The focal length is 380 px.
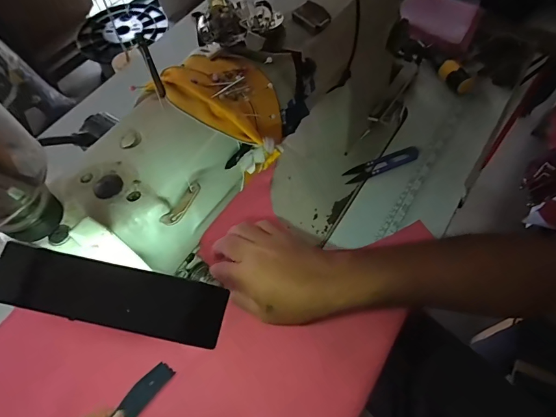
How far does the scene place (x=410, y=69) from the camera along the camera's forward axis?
475 millimetres

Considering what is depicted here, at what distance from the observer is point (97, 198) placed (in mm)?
230

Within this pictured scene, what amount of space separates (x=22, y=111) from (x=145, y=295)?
1.48m

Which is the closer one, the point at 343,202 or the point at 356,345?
the point at 356,345

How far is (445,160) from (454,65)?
153 mm

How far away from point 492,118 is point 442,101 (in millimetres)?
76

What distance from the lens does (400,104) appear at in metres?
0.54

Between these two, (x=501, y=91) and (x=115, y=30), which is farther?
(x=115, y=30)

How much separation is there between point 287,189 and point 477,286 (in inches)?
9.79

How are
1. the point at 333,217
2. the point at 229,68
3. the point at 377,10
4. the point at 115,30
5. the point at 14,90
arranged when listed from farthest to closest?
1. the point at 115,30
2. the point at 14,90
3. the point at 333,217
4. the point at 377,10
5. the point at 229,68

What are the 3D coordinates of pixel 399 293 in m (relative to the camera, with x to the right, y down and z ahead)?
(0.114, 0.079, 0.345)

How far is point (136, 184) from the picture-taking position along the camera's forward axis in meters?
0.23

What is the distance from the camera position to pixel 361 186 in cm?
47.3

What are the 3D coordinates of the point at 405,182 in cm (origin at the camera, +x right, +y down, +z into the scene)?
(16.3, -3.3, 47.1)

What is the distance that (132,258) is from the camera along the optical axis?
0.653 feet

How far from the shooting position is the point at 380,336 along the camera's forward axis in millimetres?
383

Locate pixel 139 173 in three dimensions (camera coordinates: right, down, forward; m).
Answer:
(-0.085, -0.022, 0.239)

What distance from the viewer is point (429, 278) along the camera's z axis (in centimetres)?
34.0

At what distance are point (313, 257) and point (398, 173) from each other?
0.635ft

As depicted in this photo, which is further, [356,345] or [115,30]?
[115,30]

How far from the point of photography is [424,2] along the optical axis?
1.957 ft

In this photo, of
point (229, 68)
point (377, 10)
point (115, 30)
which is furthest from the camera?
point (115, 30)

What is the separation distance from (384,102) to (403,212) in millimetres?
135
